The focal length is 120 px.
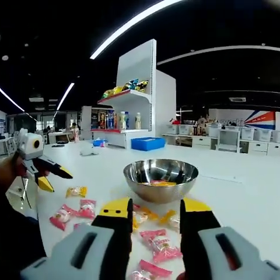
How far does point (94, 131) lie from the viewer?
1.483 meters

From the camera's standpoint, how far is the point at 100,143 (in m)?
1.210

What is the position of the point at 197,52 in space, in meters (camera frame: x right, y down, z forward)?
(1.260, -2.059, 2.107)

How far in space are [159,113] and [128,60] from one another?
1740mm

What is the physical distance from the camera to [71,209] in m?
0.241

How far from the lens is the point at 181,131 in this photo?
8.802 ft

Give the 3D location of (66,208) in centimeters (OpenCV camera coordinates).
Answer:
(-19.2, 16.8, 23.3)

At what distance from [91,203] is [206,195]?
0.330 meters

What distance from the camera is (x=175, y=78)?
386.5cm

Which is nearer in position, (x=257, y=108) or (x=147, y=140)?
(x=147, y=140)

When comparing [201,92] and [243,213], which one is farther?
[201,92]

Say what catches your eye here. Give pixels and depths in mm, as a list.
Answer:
- blue bin (147,143): 994 mm
- bowl (161,178): 375 mm
- white shelf (133,111): 1398 mm

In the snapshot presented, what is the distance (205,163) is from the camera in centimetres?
61.4

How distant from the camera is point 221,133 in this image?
1919 mm

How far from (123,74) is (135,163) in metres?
1.592

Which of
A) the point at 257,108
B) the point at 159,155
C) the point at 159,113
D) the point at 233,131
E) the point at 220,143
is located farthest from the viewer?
the point at 257,108

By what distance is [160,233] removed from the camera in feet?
0.584

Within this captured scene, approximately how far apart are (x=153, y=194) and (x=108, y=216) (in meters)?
0.193
